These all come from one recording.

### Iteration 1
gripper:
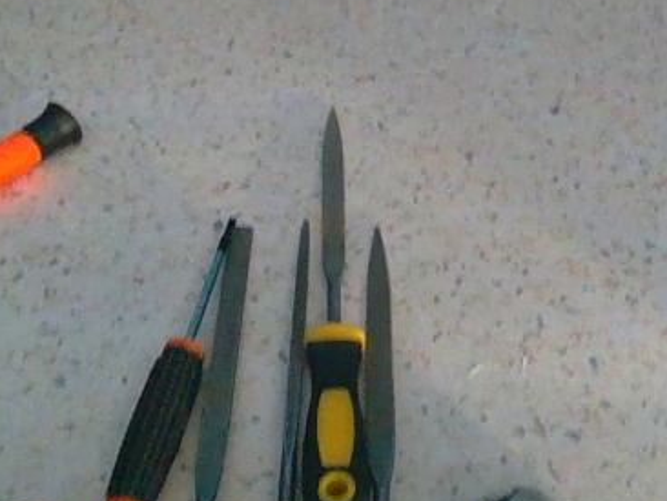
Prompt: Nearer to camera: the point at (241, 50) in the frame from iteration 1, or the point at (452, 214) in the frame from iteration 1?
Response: The point at (452, 214) in the frame from iteration 1 is closest.


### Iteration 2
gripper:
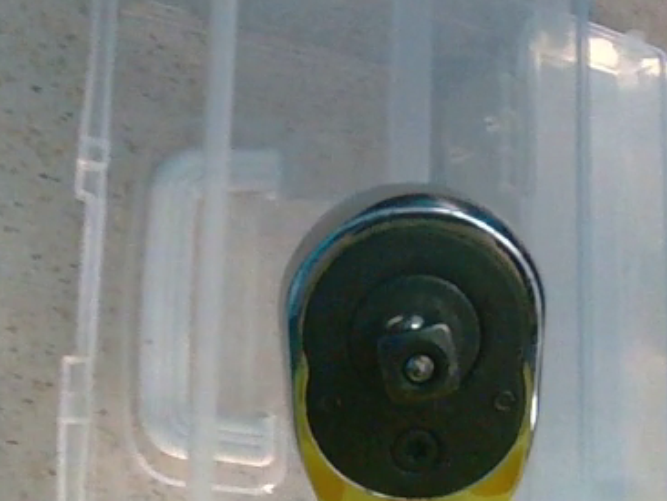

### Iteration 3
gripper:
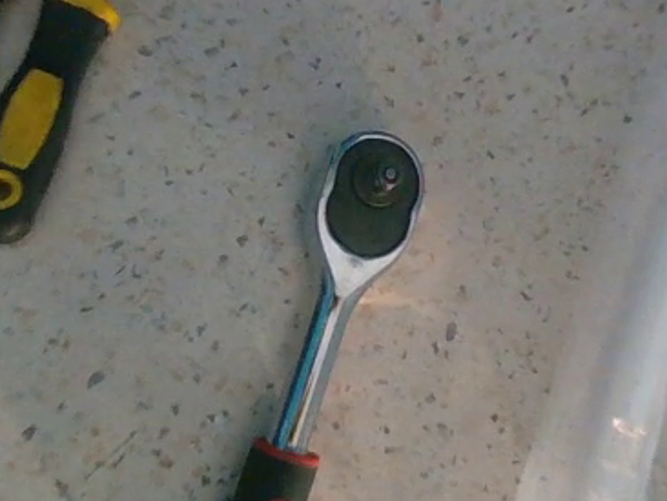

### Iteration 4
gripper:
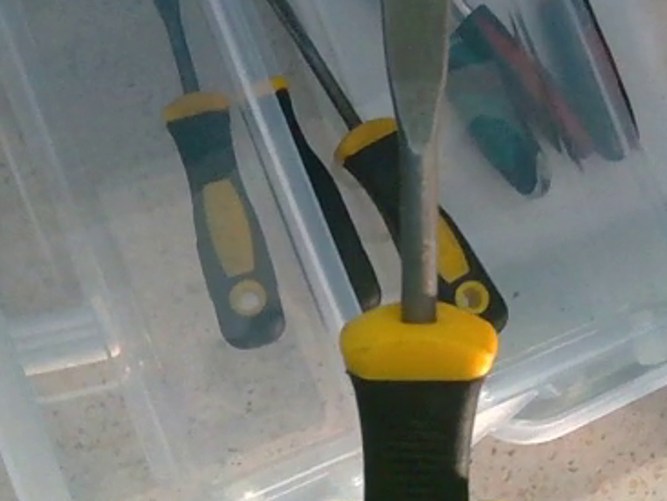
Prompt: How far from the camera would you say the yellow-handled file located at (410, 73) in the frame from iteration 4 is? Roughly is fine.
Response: The camera is 71 millimeters from the yellow-handled file located at (410, 73) in the frame from iteration 4.

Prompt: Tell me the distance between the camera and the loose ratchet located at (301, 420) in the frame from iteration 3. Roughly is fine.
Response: Somewhere near 178 millimeters.


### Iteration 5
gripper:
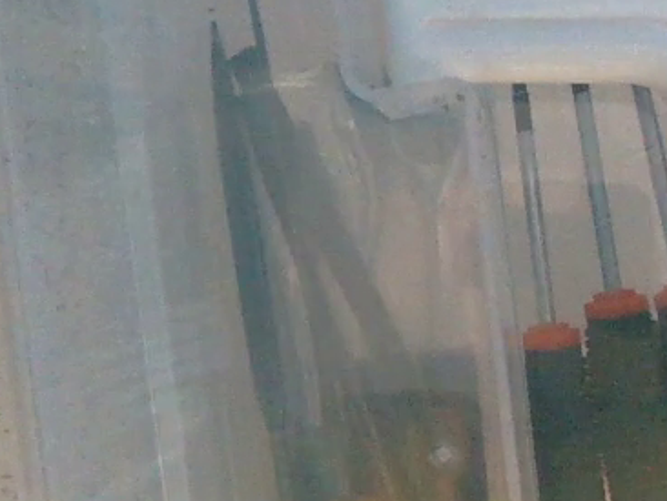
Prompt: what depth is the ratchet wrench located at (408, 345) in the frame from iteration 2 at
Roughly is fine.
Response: Around 71 millimeters.


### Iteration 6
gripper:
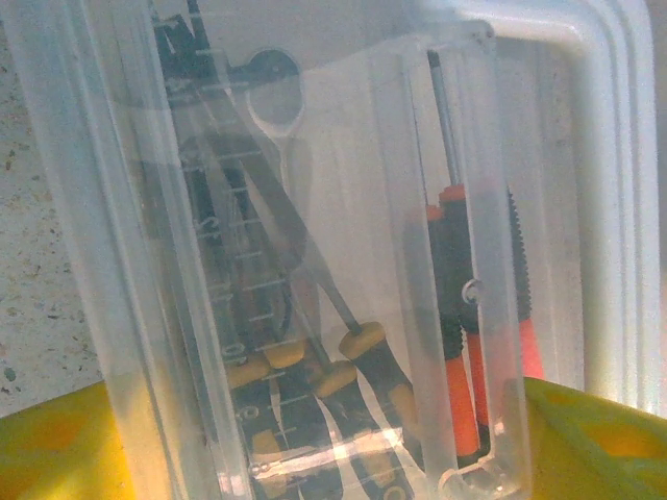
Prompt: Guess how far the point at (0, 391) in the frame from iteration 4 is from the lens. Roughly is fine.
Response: It's roughly 238 millimeters from the lens.

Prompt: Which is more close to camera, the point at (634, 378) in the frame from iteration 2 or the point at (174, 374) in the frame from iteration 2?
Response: The point at (174, 374) in the frame from iteration 2 is in front.

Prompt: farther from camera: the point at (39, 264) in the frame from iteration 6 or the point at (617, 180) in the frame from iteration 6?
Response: The point at (39, 264) in the frame from iteration 6, by depth.

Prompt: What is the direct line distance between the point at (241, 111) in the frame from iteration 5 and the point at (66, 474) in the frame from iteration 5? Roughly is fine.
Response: About 122 millimeters, straight-line.

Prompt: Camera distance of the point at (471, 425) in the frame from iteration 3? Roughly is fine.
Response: Roughly 201 millimeters.

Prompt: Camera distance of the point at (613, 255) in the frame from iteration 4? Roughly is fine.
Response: Estimated at 264 millimeters.

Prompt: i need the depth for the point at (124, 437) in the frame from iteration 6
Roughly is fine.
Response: The depth is 73 millimeters.

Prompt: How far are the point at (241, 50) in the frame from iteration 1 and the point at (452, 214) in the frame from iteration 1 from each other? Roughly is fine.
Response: Just about 130 millimeters.

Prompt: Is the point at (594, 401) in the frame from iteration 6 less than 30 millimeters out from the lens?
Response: no

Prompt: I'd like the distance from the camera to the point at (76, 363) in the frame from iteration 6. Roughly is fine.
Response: 168 millimeters or so.

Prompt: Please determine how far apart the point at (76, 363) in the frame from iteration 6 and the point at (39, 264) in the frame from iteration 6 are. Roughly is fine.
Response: I'd say 43 millimeters.

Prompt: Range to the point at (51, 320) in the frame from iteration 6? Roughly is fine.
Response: It's 164 millimeters away.

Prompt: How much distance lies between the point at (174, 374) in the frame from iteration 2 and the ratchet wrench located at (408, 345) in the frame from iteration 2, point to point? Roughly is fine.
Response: Straight line: 229 millimeters.

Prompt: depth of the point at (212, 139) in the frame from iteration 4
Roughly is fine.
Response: Looks like 172 millimeters.

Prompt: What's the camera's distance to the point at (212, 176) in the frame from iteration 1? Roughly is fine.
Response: Maybe 256 millimeters.

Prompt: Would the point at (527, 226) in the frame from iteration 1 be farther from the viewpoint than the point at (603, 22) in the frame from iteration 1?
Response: no

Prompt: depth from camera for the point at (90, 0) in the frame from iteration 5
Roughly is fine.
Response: I'd estimate 227 millimeters.

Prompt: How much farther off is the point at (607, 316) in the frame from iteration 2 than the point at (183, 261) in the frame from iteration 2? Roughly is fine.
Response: By about 105 millimeters.

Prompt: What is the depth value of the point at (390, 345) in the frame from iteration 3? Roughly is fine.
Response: 196 millimeters.

